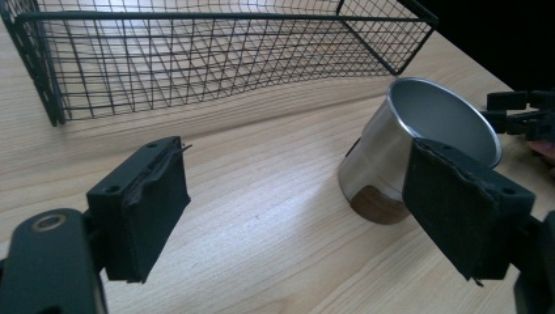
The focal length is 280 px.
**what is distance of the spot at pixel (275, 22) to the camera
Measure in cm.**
About 36.2 centimetres.

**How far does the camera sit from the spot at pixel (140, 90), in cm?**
It's roughly 23.1 centimetres from the lens.

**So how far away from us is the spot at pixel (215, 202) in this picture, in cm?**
19.2 centimetres.

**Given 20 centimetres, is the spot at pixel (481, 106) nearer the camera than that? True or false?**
False.

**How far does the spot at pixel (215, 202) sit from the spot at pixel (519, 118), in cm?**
About 31.5 centimetres apart.

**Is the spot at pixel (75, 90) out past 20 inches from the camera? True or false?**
False.

